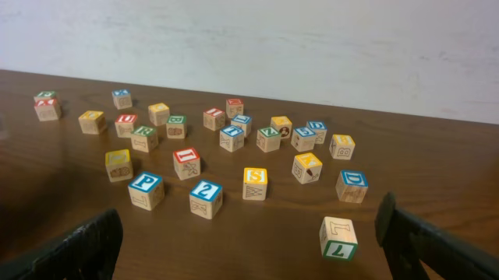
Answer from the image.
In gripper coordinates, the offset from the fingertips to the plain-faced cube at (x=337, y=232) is 9 cm right, 12 cm down and 12 cm forward.
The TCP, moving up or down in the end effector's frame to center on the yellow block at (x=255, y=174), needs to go 11 cm down.
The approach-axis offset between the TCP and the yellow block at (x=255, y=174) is 21 cm.
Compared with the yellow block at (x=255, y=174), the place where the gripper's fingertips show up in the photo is lower.
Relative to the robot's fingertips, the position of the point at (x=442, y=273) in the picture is lower.
